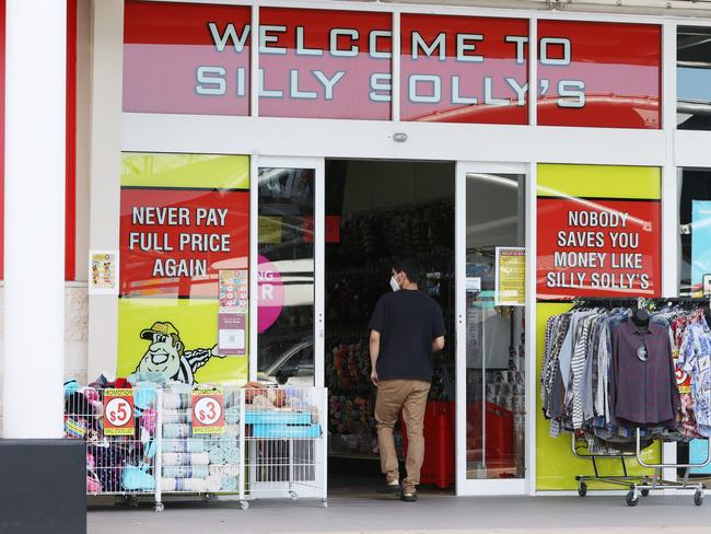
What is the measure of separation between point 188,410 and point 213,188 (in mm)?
2442

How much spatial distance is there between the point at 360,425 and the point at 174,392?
21.6ft

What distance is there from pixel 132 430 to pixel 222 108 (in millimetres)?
3376

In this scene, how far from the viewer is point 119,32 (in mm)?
18265

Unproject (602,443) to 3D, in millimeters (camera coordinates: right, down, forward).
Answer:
(1979, 1417, 18774)

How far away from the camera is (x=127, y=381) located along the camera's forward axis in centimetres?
1693

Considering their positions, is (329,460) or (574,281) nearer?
(574,281)

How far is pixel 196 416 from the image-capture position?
16.8 m

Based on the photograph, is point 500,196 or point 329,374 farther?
point 329,374

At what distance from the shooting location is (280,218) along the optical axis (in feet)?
62.0

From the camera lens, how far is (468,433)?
1950 centimetres

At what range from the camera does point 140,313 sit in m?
18.2

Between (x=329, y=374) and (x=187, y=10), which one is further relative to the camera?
(x=329, y=374)

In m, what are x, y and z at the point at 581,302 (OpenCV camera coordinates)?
(1.83, 0.29, 18.98)

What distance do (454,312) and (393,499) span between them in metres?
2.40

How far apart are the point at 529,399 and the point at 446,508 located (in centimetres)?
197

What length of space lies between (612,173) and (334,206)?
376cm

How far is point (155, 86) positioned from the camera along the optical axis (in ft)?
61.0

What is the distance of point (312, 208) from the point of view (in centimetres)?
1898

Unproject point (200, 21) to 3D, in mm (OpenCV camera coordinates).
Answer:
(-1240, -1967, 18747)

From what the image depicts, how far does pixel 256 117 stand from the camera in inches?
739
